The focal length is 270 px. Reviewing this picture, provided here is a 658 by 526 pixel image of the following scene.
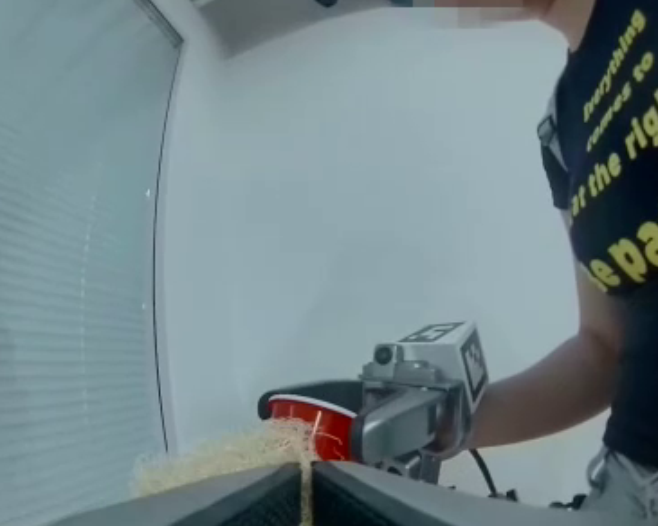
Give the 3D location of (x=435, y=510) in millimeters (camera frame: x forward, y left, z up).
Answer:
(51, -31, -64)

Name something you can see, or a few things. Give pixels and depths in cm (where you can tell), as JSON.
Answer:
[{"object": "cup", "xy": [314, 418], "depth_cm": 13.2}, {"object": "scrubber", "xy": [215, 456]}]

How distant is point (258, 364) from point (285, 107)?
961mm

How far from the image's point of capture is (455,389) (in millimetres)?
173

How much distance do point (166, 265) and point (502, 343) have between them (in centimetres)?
86.8

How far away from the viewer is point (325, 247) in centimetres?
80.4

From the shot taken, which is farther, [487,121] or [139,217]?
[487,121]

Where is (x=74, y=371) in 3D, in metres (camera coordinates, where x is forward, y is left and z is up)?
(0.317, 0.428, -0.156)

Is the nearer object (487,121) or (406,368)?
(406,368)

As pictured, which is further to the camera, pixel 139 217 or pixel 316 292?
pixel 316 292

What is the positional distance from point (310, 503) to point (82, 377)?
0.493m

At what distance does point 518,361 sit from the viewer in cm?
59.9

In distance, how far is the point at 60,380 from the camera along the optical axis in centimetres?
28.6

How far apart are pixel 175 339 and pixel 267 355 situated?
10.52 inches

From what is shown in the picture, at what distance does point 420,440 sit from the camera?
0.454 ft

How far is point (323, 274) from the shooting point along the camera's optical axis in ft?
2.549

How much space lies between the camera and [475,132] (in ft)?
2.793

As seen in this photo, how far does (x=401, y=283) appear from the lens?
72.7cm
